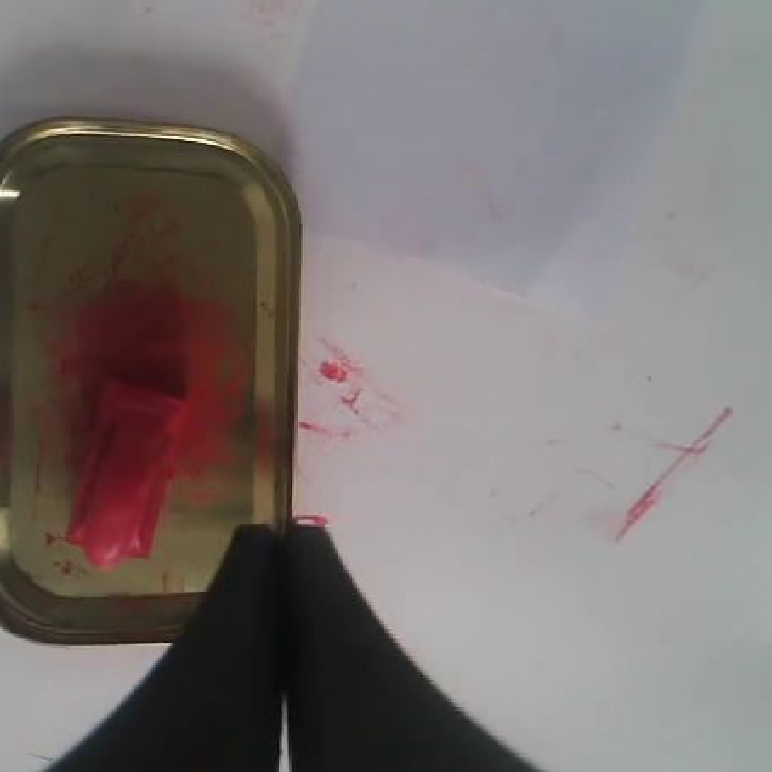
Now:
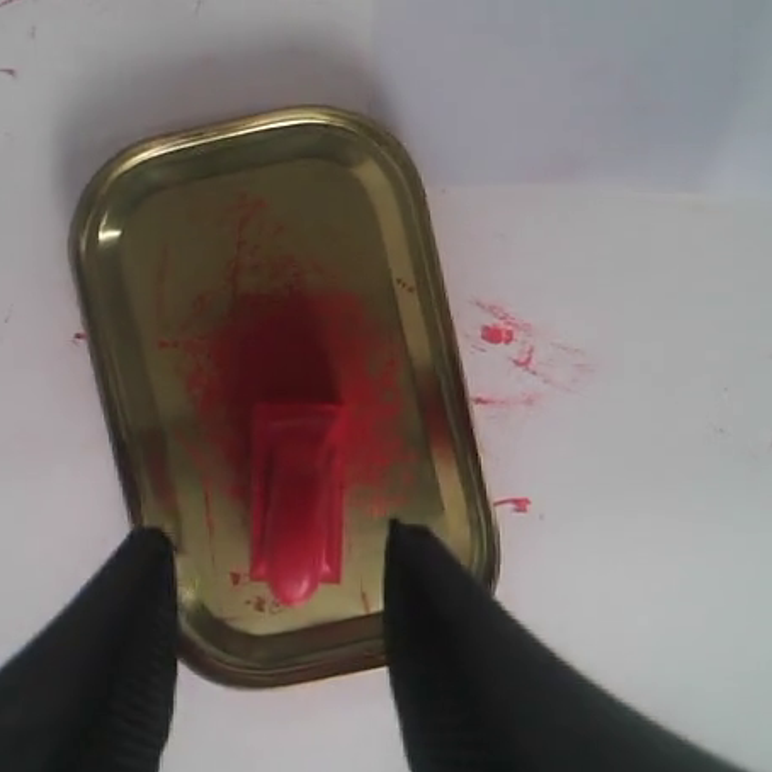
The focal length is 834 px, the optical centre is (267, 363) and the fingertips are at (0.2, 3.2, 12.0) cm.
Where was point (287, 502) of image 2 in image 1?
[115, 478]
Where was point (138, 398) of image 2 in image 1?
out of view
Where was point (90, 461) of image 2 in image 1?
out of view
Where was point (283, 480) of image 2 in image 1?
[116, 457]
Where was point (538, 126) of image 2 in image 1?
[409, 203]
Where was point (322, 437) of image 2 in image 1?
[161, 426]
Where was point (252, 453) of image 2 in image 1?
[94, 426]
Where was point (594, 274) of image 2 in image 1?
[422, 339]
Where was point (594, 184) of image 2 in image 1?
[441, 264]
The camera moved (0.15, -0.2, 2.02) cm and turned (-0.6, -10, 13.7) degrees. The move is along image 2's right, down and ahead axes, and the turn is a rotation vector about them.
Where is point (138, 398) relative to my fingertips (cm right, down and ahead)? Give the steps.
In image 1: out of view, so can't triangulate
Depth: about 20.9 cm
Right of the camera = (x - centre x) * depth / focal length = (138 - 267) * 20.9 / 834 = -3.2 cm
Down from the camera = (y - centre y) * depth / focal length = (398 - 363) * 20.9 / 834 = 0.9 cm
From the fingertips = (right, down, depth) - fingertips = (-3.2, 0.9, 20.9) - (0.2, 3.2, 12.0) = (-3.4, -2.3, 8.9) cm
Between the fingers? no
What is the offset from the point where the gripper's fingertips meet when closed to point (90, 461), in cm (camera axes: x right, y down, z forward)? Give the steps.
In image 1: out of view, so can't triangulate
Depth: about 21.3 cm
Right of the camera = (x - centre x) * depth / focal length = (90 - 267) * 21.3 / 834 = -4.5 cm
Down from the camera = (y - centre y) * depth / focal length = (461 - 363) * 21.3 / 834 = 2.5 cm
From the fingertips = (right, down, depth) - fingertips = (-4.5, 2.5, 21.3) - (0.2, 3.2, 12.0) = (-4.7, -0.7, 9.3) cm
Between the fingers? no
